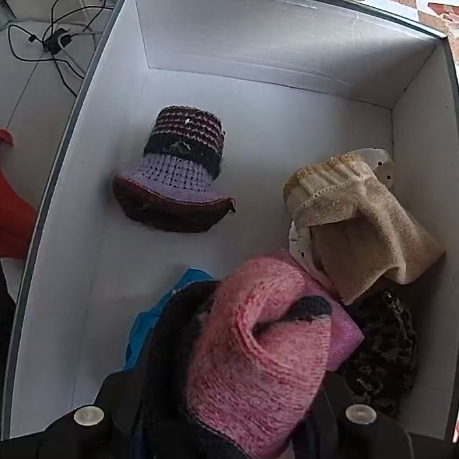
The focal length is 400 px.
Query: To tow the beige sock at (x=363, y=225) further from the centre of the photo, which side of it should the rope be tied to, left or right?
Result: right
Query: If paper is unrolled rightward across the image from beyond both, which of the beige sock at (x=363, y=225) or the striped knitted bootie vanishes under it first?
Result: the striped knitted bootie
